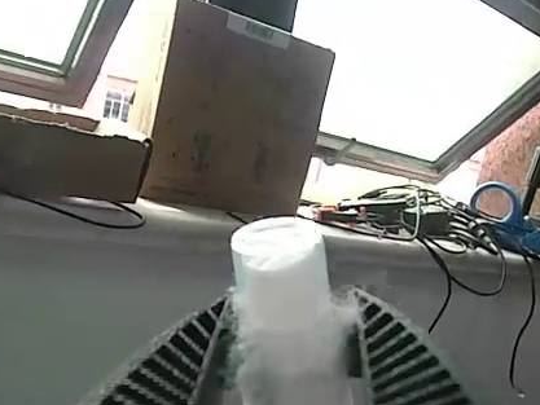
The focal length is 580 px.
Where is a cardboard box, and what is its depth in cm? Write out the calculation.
Position in the image: (231, 89)
Edge pixels: (204, 206), (246, 19)
Apparent span = √((246 - 204)² + (206 - 19)²) = 192 px
Physical span ≈ 18.1 cm
Depth = focal length × physical span / apparent span = 580 × 18.1 / 192 = 54.7 cm
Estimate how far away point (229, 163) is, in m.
0.572
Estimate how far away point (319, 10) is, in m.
0.964
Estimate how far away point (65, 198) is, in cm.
43.8
